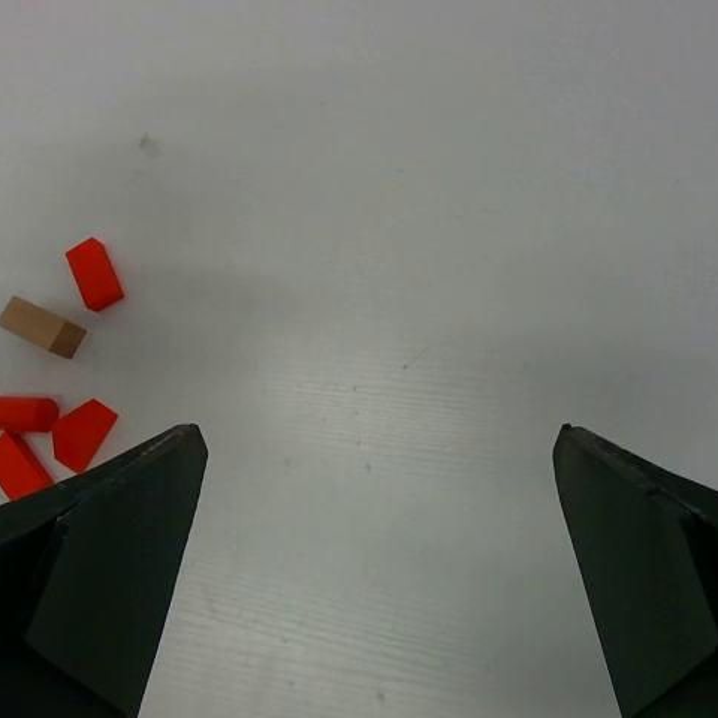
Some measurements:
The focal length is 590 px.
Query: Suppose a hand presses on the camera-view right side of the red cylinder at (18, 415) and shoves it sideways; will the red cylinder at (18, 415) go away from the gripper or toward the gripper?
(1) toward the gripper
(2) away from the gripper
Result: 2
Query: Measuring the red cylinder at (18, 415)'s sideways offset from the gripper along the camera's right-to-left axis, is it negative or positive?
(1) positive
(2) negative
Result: 1
